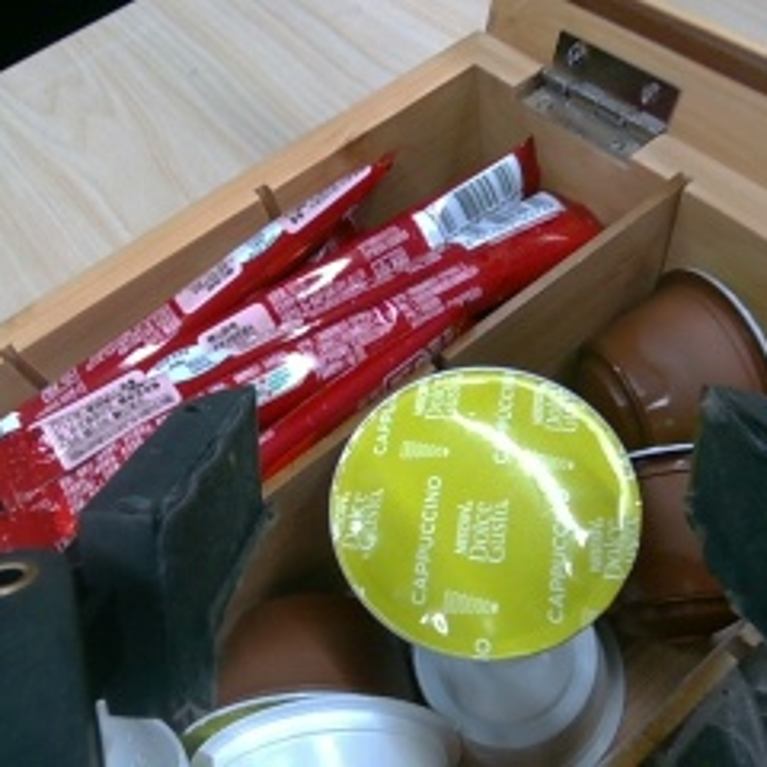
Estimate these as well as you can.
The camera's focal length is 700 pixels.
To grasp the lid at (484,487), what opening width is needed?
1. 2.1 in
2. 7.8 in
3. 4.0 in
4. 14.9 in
1. 2.1 in
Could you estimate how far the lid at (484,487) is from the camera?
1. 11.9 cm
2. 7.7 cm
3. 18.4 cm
1. 11.9 cm
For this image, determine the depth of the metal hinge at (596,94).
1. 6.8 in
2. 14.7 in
1. 6.8 in
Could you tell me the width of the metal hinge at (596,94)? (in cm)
2.0 cm
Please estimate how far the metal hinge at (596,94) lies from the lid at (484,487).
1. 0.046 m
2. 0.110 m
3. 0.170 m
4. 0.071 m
2. 0.110 m
